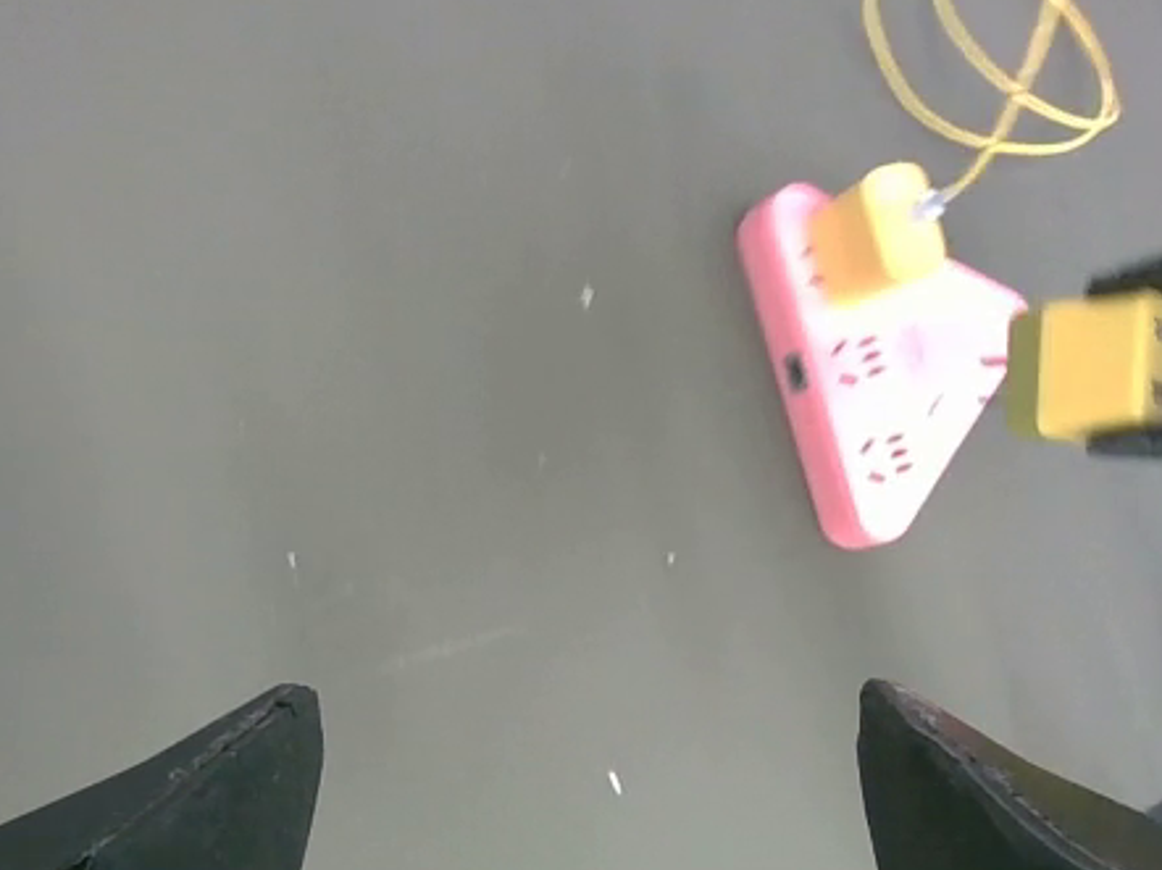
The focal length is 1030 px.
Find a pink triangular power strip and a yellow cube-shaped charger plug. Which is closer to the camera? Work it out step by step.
Pink triangular power strip: pixel (889, 377), depth ≈ 42.6 cm
Yellow cube-shaped charger plug: pixel (876, 243), depth ≈ 38.1 cm
Comparison: 38.1 < 42.6
Answer: yellow cube-shaped charger plug
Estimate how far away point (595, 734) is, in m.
0.381
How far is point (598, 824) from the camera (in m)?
0.377
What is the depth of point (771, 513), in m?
0.433
